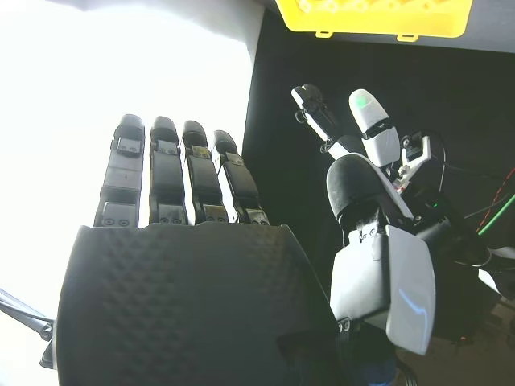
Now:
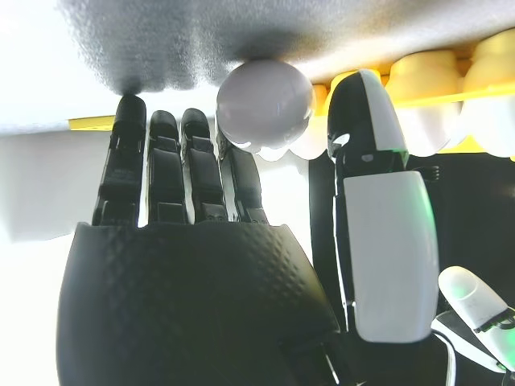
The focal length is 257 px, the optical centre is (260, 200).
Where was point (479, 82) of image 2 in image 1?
out of view
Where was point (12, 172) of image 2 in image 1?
out of view
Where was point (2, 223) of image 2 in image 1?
out of view
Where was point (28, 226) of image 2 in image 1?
out of view
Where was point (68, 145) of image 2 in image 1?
out of view
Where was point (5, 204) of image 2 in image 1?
out of view
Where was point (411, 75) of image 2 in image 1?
out of view
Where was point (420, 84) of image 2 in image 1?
out of view
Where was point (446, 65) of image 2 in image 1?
out of view
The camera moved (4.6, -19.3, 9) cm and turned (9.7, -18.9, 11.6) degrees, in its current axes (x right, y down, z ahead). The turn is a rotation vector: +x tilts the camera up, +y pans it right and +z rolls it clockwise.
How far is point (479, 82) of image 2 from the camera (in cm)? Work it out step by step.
In image 1: out of view, so can't triangulate
Estimated depth ≈ 13.1 cm
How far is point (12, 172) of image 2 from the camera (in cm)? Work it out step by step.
In image 1: out of view, so can't triangulate
Estimated depth ≈ 26.5 cm
